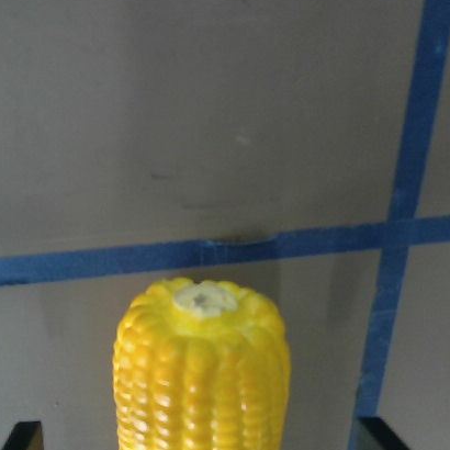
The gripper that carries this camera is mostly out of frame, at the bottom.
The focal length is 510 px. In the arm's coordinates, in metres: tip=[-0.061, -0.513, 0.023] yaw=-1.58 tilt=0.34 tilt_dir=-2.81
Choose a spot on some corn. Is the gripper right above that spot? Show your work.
Corn: pixel (201, 361)
Going straight down, the gripper lands at: (193, 430)
Offset right in the picture ~ -0.003 m
Offset up in the picture ~ 0.041 m
Picture right, in the arm's axes = (cos(yaw), sin(yaw)) = (cos(-1.58), sin(-1.58)) = (-0.009, -1.000)
Picture up, in the arm's axes = (-sin(yaw), cos(yaw)) = (1.000, -0.009)
Move = offset right * picture right + offset up * picture up = -0.003 * (-0.009, -1.000) + 0.041 * (1.000, -0.009) = (0.041, 0.003) m
Target = tip + move = (-0.061, -0.513) + (0.041, 0.003) = (-0.020, -0.510) m
Length of the move = sqrt(0.041**2 + 0.003**2) = 0.041 m
Lined up (within 0.02 m)? 0.041 >= 0.02, so no
